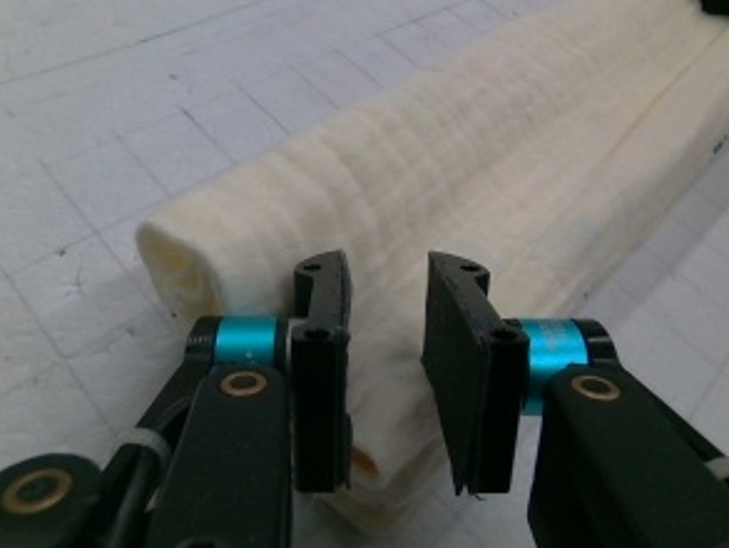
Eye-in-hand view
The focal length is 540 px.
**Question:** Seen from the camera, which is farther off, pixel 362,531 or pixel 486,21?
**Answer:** pixel 486,21

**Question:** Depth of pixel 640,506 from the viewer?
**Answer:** 5.2cm

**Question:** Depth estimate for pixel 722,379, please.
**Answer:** 14.2cm

